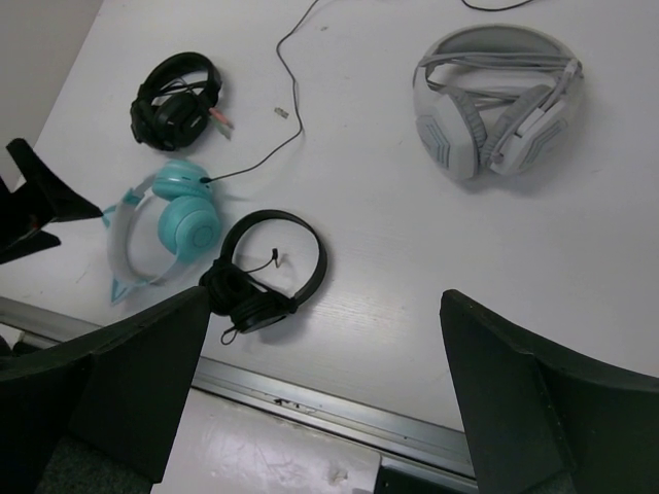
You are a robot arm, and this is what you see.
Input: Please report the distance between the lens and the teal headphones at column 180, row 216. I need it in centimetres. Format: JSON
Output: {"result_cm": 53.8}
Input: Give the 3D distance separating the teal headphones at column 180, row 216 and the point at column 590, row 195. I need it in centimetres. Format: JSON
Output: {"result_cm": 50.8}
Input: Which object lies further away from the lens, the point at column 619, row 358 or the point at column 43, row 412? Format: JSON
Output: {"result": "point at column 619, row 358"}
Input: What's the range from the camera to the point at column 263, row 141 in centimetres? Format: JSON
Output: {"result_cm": 63.1}
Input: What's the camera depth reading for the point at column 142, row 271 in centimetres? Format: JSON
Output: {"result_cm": 62.6}
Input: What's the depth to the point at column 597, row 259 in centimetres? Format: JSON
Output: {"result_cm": 44.0}
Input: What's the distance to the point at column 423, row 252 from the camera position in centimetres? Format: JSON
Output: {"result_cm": 50.1}
